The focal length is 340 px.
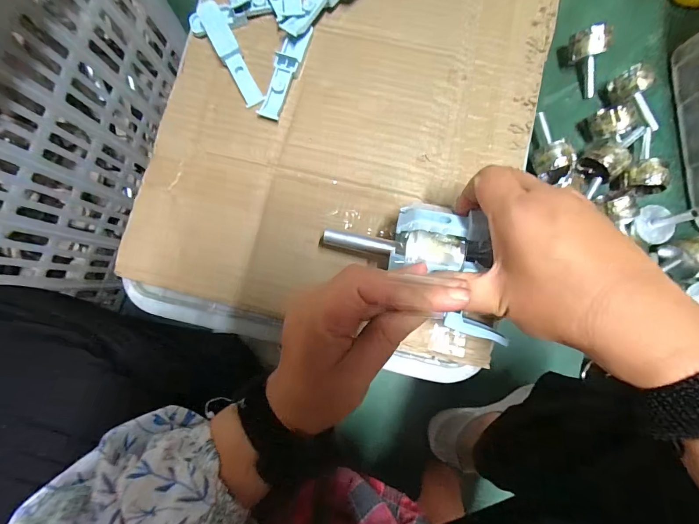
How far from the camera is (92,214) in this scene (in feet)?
1.499

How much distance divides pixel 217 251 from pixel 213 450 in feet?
0.534

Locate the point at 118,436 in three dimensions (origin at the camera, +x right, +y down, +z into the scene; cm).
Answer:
(-14.2, 10.7, 20.7)

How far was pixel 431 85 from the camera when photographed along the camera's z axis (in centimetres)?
31.2

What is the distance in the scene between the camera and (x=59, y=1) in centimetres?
33.1

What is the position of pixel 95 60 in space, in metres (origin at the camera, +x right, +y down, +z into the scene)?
(-0.288, -0.228, 0.383)

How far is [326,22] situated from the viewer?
1.050ft

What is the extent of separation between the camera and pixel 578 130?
0.606m

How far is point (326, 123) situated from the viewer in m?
0.311

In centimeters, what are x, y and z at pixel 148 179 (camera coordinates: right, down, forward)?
(-18.4, -7.6, 30.9)

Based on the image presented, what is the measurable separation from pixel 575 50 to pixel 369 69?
0.487m

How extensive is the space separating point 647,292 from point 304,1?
33.8cm

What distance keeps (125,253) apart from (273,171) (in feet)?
0.493

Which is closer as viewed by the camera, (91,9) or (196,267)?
(196,267)

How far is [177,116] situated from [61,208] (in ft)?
0.730

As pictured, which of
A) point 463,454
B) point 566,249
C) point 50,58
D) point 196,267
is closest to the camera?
point 566,249

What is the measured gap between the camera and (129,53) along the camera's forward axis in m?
0.424

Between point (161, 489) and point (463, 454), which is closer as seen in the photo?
point (161, 489)

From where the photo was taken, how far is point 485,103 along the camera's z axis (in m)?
0.310

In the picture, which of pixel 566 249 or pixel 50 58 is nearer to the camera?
pixel 566 249

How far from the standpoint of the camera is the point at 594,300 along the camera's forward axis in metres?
0.151

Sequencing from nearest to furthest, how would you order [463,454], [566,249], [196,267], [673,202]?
[566,249], [196,267], [463,454], [673,202]

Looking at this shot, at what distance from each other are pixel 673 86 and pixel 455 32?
570 mm
